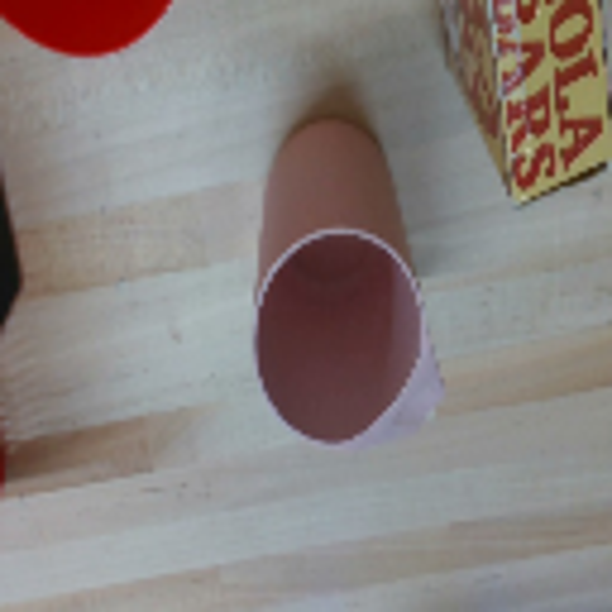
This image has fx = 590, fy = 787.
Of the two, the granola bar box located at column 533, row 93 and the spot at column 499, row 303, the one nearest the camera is the granola bar box located at column 533, row 93.
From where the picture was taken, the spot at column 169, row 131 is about 30.7 cm away.
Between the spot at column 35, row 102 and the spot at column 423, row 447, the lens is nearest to the spot at column 35, row 102.
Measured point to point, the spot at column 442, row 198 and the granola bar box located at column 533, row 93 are 13.3 cm apart.
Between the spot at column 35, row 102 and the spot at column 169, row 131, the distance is 6.7 cm.
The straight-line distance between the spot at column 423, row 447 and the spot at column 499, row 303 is 8.5 cm.
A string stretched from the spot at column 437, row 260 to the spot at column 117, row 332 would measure 18.8 cm.
